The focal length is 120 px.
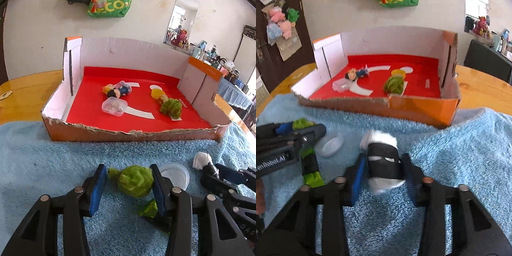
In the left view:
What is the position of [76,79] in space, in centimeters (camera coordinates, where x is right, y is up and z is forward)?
(-10.6, 10.2, 22.0)

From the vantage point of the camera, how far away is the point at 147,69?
27.9 centimetres

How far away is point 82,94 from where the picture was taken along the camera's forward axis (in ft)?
0.70

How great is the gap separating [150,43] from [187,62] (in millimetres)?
110

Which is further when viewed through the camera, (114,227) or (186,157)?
(186,157)

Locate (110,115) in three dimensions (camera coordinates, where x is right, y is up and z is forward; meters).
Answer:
(-0.027, 0.019, 0.179)

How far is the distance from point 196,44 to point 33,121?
5.278 feet

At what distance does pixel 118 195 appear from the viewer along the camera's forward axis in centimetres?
10.5

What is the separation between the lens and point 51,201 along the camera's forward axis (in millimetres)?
57

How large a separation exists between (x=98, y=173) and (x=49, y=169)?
0.06m

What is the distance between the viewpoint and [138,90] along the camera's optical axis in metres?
0.26

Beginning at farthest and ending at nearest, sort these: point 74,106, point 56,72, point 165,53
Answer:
point 56,72, point 165,53, point 74,106

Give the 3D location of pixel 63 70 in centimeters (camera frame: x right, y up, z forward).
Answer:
(-9.6, 8.8, 14.9)

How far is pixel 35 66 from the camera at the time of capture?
33.85 inches

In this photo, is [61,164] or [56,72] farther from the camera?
[56,72]

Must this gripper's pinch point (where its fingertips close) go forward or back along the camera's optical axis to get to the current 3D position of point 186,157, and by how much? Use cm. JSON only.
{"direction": "forward", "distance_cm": 2.2}

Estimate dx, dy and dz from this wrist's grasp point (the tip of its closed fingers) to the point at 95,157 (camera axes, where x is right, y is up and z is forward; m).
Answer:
(-0.036, 0.011, 0.002)

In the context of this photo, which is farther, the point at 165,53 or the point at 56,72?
the point at 56,72

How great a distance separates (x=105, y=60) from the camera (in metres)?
0.25

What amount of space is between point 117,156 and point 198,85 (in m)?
0.25

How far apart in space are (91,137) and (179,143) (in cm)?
10.9

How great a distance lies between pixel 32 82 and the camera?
0.25m

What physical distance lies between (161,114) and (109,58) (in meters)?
0.18

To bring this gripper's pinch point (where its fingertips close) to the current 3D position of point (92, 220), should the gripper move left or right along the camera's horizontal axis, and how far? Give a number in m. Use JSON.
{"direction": "left", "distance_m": 0.032}

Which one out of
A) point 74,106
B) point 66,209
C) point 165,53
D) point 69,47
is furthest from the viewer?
point 165,53

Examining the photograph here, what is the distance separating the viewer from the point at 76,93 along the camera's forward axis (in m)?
0.21

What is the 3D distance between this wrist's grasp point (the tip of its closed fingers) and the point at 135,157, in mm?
17
